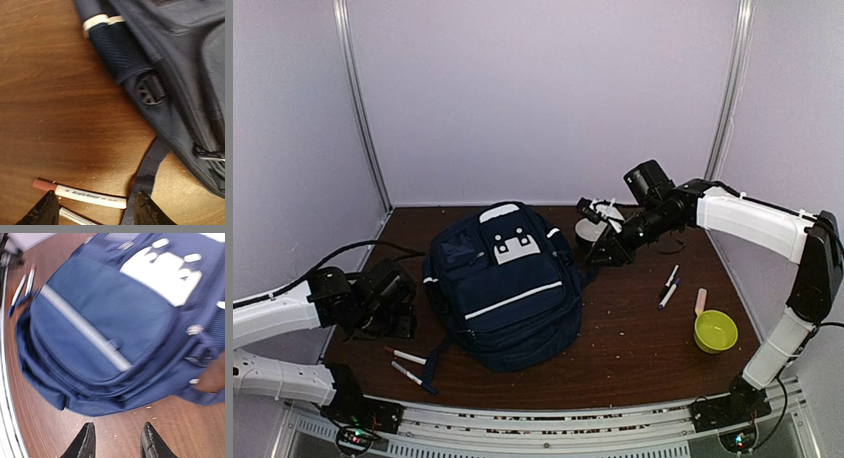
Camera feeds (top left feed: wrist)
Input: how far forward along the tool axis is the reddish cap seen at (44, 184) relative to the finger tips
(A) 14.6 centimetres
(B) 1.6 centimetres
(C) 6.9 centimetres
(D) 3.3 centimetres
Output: (C) 6.9 centimetres
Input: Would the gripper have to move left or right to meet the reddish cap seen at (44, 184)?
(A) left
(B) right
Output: (A) left
